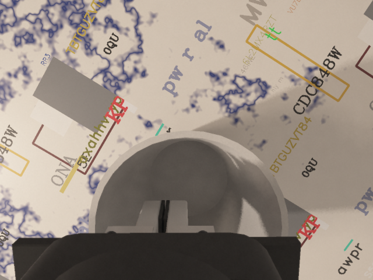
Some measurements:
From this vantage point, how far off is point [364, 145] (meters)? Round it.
0.22 m
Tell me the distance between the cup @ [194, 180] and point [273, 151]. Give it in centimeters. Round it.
6 cm
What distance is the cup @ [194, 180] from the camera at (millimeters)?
224 mm
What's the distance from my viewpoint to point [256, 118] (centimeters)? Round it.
22 cm
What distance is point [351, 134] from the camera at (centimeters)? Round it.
22 cm
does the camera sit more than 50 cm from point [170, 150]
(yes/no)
no
